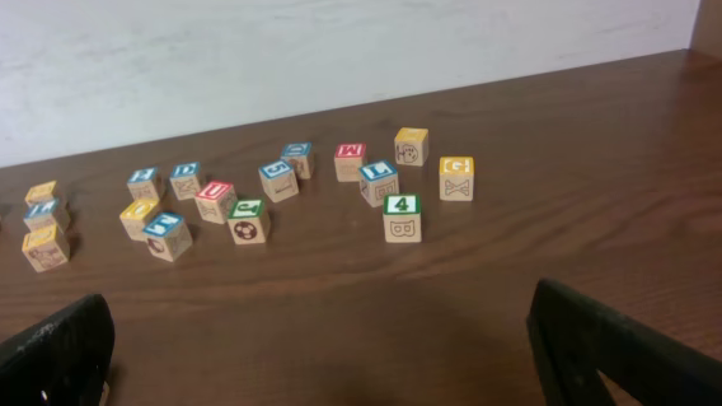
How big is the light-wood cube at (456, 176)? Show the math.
Actual size ≈ 4.0 cm
Endpoints: (456, 157), (456, 200)
Size in the image = 200 - 157 = 43 px
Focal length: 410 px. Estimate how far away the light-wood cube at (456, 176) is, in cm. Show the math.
Distance = focal length × actual size / size in the image = 410 × 4.0 / 43 = 38.1 cm
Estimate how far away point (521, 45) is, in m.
0.584
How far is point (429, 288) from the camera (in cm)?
30.6
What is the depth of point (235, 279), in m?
0.349
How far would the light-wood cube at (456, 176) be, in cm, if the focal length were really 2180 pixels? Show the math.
Distance = focal length × actual size / size in the image = 2180 × 4.0 / 43 = 202.8 cm
